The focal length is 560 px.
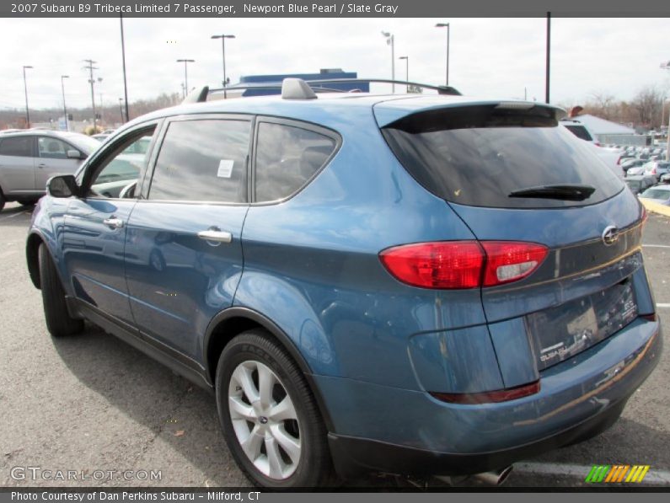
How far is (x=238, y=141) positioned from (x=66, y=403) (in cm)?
203

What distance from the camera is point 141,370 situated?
3961 mm

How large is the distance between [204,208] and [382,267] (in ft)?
3.78

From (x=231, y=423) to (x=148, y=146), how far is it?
1745mm

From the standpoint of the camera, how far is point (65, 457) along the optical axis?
290cm

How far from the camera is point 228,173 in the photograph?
2.78 meters

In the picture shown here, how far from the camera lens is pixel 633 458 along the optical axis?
278 cm

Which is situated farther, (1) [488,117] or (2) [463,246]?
(1) [488,117]

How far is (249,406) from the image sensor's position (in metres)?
2.56

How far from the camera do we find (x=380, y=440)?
2.07 m

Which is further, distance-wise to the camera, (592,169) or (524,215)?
(592,169)

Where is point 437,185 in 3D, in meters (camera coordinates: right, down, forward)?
(0.37, -0.24, 2.04)

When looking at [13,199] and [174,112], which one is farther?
[13,199]

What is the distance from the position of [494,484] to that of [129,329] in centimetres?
235

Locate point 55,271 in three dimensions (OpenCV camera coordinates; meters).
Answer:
(-2.16, 0.16, 4.34)

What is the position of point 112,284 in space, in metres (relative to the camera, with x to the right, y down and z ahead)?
(-1.39, 0.21, 3.51)

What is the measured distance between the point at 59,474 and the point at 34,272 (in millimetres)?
2538

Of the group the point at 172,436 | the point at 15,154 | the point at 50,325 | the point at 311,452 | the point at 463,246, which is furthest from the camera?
the point at 15,154

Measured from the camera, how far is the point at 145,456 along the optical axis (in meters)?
2.91

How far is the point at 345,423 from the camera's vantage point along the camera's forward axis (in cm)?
213

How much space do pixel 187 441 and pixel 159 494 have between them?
1.41ft

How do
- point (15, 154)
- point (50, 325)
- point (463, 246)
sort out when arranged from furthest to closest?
point (15, 154) > point (50, 325) > point (463, 246)

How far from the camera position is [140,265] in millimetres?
3151
